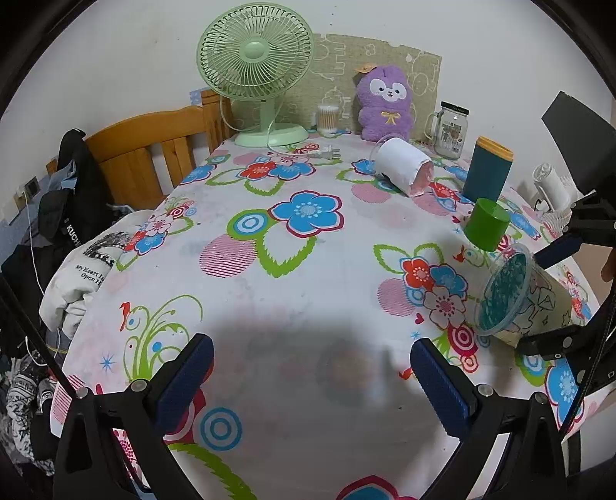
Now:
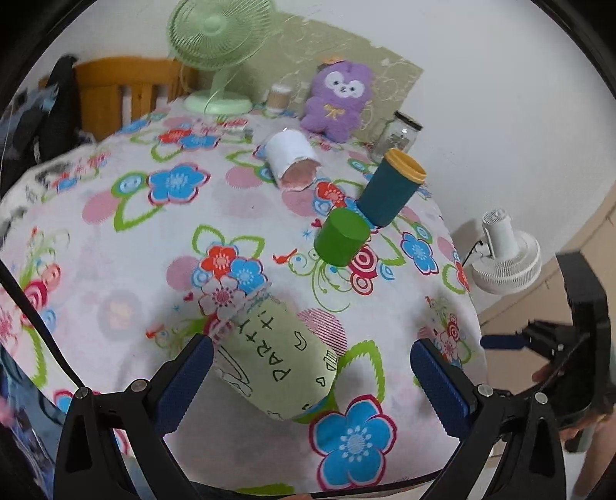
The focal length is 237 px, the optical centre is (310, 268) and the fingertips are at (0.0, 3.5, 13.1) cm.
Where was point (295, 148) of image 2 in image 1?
[412, 153]
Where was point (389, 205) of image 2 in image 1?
[494, 187]
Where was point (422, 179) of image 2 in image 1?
[511, 156]
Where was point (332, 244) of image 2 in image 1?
[488, 232]
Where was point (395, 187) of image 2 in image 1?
[496, 169]
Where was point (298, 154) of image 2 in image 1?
[421, 157]
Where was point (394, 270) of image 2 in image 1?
[521, 243]
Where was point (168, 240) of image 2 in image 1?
[353, 270]
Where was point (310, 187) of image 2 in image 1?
[426, 190]
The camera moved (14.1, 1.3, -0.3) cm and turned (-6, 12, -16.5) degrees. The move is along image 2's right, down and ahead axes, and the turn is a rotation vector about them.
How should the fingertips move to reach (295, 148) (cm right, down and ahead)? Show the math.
In image 1: (412, 153)
Lens distortion: too large to triangulate
Estimated depth ≈ 28.1 cm
Right of the camera ≈ -1.9 cm
Down from the camera ≈ -15.8 cm
Offset = (right, down, depth) − fingertips = (-1.9, -15.8, 28.1) − (0.0, 3.5, 13.1) = (-1.9, -19.3, 15.0) cm
Between the fingers? no
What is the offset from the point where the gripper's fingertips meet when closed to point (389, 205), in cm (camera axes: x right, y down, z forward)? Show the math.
In image 1: (494, 187)
Lens distortion: too large to triangulate
Estimated depth ≈ 31.7 cm
Right of the camera ≈ 11.2 cm
Down from the camera ≈ -9.0 cm
Offset = (right, down, depth) − fingertips = (11.2, -9.0, 31.7) − (0.0, 3.5, 13.1) = (11.2, -12.5, 18.6) cm
Between the fingers? no
